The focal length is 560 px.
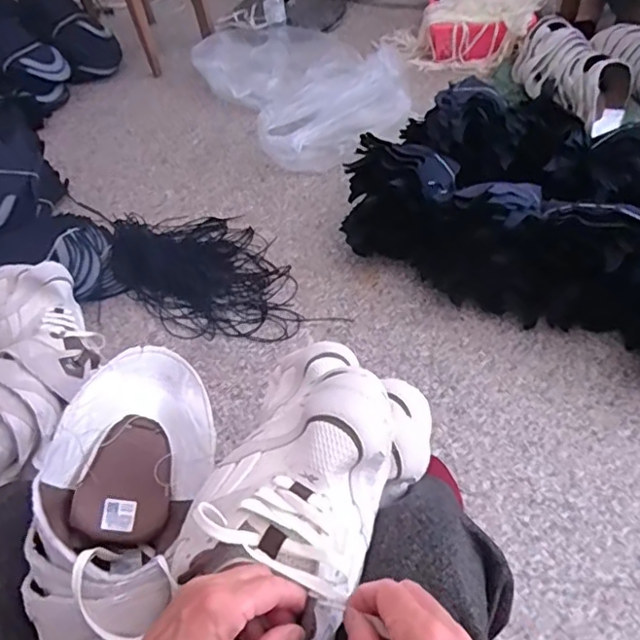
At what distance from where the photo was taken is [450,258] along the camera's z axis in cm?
108.0

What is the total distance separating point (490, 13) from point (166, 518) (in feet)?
5.332

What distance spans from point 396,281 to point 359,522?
81.7 cm

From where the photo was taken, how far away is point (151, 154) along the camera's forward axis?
154.5 cm

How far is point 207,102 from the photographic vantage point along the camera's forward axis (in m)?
1.639

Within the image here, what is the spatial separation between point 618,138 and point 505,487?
758mm

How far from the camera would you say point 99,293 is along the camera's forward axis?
122.4cm

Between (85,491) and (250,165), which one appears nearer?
(85,491)

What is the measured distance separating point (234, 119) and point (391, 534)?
4.618 feet

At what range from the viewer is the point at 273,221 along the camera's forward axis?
1327mm

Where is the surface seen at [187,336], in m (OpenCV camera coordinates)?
(-0.274, 0.033, 1.166)

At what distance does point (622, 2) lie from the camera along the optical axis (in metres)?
1.594

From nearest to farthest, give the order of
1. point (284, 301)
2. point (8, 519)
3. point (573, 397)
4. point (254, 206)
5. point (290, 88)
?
point (8, 519)
point (573, 397)
point (284, 301)
point (254, 206)
point (290, 88)

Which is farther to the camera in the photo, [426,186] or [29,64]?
[29,64]

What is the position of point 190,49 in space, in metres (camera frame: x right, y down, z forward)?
(-0.384, -0.801, 1.669)

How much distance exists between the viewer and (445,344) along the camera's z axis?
43.17 inches

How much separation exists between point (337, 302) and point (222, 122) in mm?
745

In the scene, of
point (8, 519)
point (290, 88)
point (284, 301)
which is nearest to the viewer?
point (8, 519)

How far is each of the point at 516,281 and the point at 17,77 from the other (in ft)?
4.980

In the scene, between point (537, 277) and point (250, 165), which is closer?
point (537, 277)

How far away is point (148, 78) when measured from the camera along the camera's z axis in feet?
5.645

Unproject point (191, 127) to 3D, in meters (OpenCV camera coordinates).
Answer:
(-0.365, -0.544, 1.599)

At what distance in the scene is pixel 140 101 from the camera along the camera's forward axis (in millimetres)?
1682
